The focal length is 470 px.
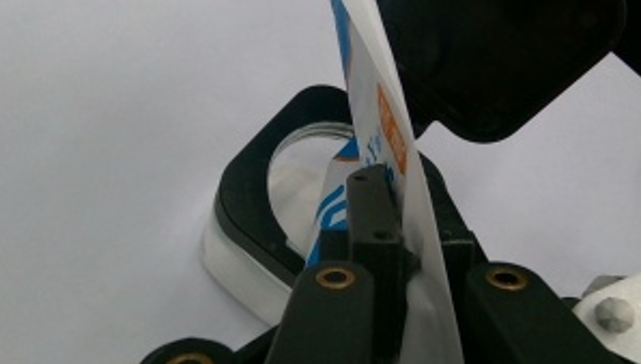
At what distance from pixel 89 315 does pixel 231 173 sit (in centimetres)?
10.0

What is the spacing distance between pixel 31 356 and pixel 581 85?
40.9 centimetres

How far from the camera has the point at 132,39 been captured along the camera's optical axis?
0.260 metres

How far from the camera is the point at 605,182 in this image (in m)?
0.340

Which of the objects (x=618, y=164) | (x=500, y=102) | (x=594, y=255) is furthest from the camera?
(x=618, y=164)

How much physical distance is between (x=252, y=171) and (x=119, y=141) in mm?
108

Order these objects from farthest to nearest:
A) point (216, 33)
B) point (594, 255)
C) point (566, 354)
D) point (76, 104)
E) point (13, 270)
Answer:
1. point (594, 255)
2. point (216, 33)
3. point (76, 104)
4. point (13, 270)
5. point (566, 354)

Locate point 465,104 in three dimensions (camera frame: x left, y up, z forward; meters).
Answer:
(-0.056, 0.030, 0.178)

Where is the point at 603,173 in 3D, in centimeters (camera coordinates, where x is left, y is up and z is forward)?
(-21.5, 0.7, 34.3)

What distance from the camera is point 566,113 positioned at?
356mm

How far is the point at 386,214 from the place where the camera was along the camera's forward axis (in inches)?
3.72

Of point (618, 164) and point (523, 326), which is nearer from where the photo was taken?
point (523, 326)

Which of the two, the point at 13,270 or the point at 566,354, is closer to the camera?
the point at 566,354

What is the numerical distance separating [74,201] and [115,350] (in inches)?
2.74

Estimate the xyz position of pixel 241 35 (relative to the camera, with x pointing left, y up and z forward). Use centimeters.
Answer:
(4.7, 8.7, 28.5)

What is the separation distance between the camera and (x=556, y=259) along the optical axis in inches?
11.61

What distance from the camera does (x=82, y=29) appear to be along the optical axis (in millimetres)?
254

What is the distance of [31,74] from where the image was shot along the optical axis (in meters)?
0.235

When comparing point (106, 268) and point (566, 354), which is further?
point (106, 268)

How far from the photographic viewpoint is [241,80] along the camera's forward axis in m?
0.272

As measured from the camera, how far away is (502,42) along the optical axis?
0.159 m

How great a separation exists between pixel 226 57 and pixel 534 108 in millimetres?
177
